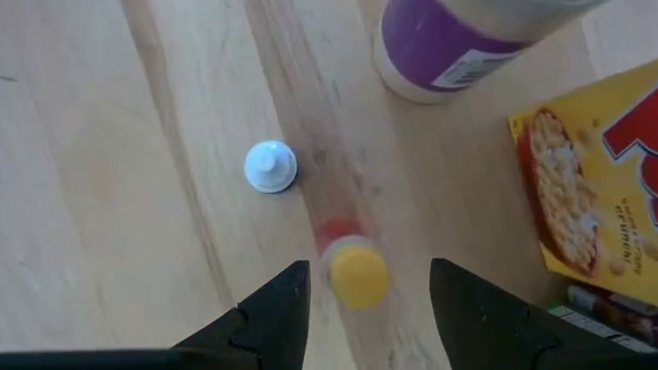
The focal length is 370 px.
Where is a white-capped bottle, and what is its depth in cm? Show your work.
Position in the image: (270, 167)
Endpoints: (245, 175), (295, 158)
Size in the image = √((295 - 245)² + (175 - 158)²) = 53 px
Real size ≈ 1.7 cm
Depth = focal length × real size / size in the image = 370 × 1.7 / 53 = 11.9 cm
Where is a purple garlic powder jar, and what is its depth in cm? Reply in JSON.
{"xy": [450, 45], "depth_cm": 10.0}
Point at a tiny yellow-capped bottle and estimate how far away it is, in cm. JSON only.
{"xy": [357, 274], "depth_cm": 9.5}
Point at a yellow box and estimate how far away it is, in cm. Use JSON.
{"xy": [615, 181], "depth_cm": 11.0}
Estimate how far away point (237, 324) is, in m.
0.067
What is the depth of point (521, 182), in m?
0.162
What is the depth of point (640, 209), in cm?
10.4
